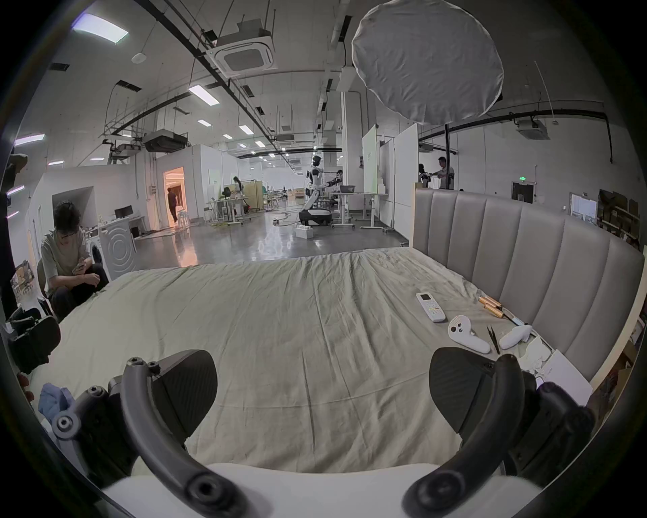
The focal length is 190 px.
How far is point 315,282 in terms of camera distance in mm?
722

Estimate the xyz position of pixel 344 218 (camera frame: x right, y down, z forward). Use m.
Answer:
(0.507, -0.976, 4.510)

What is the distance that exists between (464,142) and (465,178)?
1621mm

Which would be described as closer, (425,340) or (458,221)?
(425,340)

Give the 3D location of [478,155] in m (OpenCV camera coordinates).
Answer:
(6.042, -4.044, 5.098)

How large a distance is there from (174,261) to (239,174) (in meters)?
4.982

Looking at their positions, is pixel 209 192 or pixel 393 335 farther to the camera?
pixel 209 192

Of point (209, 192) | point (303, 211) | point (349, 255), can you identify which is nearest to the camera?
point (349, 255)

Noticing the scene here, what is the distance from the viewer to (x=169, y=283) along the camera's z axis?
0.716 meters

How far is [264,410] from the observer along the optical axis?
10.38 inches

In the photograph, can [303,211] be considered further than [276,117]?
No

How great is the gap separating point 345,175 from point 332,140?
84.32 inches

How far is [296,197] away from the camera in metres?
6.461

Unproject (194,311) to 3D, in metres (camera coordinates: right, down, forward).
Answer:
(-0.434, 0.174, 0.532)

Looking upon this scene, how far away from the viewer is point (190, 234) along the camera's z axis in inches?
171.95

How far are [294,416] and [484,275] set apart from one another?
2.394 feet

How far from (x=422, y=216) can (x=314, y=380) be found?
0.908 m

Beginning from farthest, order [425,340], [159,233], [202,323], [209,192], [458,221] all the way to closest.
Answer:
[209,192] > [159,233] > [458,221] > [202,323] > [425,340]

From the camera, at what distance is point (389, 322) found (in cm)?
48.4

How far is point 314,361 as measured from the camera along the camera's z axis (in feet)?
1.253

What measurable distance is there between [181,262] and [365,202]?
4.576 meters

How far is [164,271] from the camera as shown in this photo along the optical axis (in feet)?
2.785

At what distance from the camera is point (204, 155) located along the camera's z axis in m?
5.287
